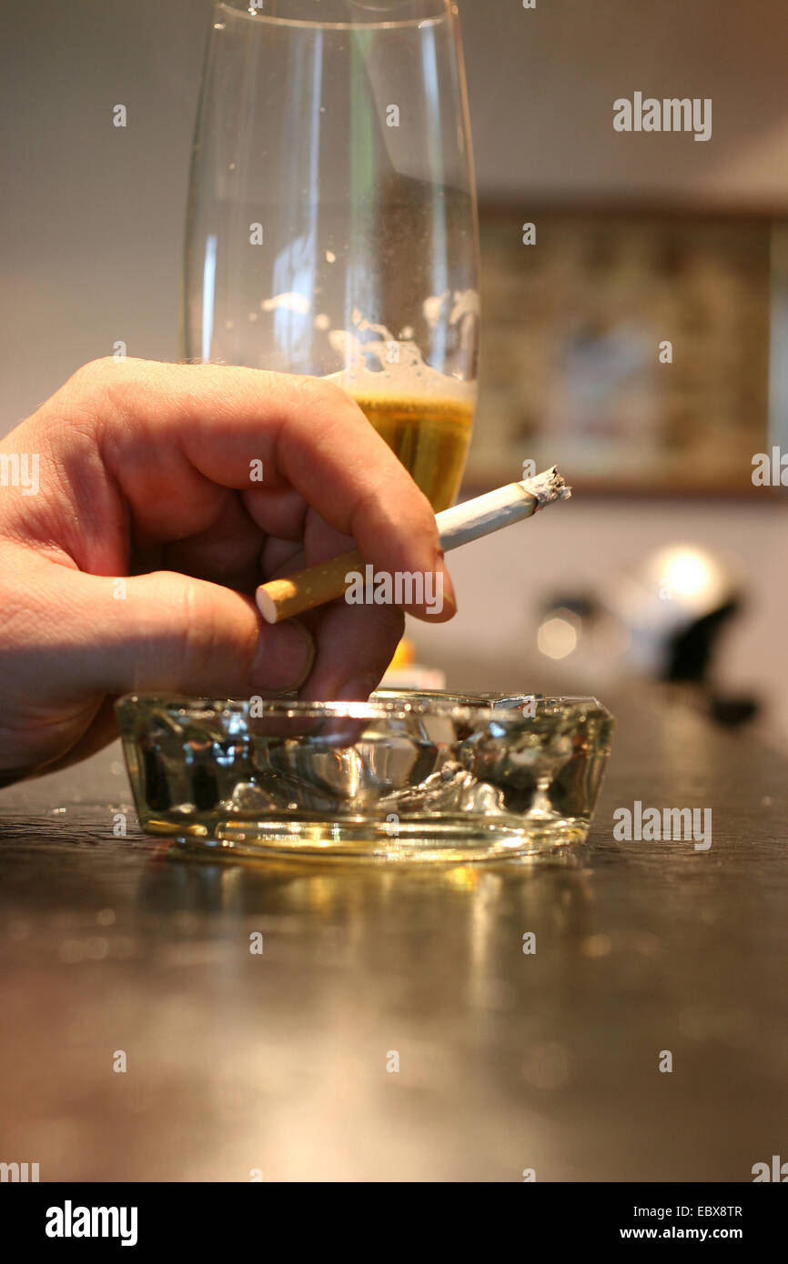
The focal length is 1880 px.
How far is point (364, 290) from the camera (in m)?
0.507
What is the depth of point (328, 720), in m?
0.406
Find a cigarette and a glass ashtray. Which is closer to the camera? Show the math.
Cigarette: at (448, 528), depth ≈ 45.6 cm
Glass ashtray: at (367, 772), depth ≈ 41.0 cm
Comparison: 41.0 < 45.6
Closer to the camera: glass ashtray
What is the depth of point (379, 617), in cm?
48.0
